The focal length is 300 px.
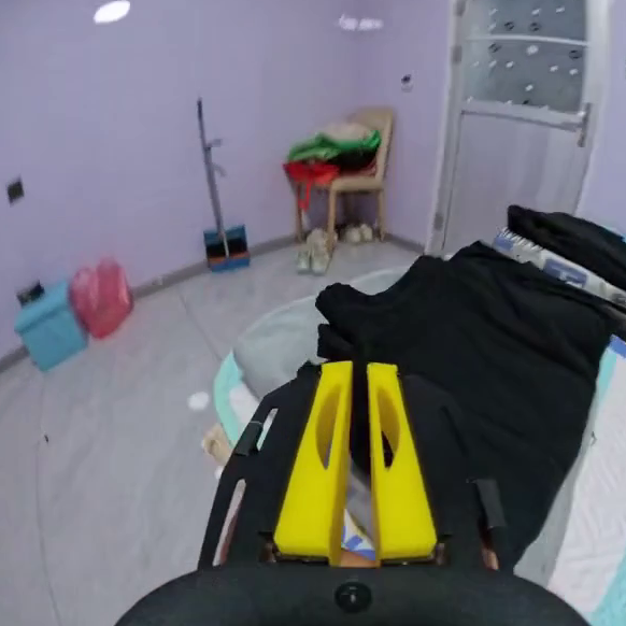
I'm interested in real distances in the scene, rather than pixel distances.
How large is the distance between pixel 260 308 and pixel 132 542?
4.686ft

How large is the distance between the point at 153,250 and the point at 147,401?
4.191 feet

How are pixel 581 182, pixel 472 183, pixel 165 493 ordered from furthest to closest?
pixel 472 183
pixel 581 182
pixel 165 493

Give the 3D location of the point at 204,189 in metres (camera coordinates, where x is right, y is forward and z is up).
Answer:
(-0.827, 2.172, 0.937)

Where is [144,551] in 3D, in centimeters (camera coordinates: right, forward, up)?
(-63.8, 76.7, -78.7)

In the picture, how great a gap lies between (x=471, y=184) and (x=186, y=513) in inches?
97.41

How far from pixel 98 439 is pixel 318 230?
7.142 feet

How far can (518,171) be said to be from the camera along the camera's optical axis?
5.057 feet

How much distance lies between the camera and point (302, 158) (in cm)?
222.9

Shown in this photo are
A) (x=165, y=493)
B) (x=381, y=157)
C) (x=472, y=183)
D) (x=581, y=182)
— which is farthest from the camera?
(x=381, y=157)

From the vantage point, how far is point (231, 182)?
2238 millimetres

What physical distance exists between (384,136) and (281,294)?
1.500 metres

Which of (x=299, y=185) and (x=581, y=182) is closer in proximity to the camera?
(x=581, y=182)

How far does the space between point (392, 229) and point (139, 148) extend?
2.109m

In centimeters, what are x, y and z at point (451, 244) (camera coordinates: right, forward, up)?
(106.6, 221.4, 56.9)

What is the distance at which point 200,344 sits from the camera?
166.5cm

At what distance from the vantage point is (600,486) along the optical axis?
0.169 m

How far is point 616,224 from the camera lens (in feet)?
3.575

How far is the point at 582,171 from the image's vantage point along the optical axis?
118.2 centimetres

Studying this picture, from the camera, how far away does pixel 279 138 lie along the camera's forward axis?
2.245 metres

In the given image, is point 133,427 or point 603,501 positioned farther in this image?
point 133,427

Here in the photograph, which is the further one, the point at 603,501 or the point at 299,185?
the point at 299,185

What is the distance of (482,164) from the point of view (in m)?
1.752
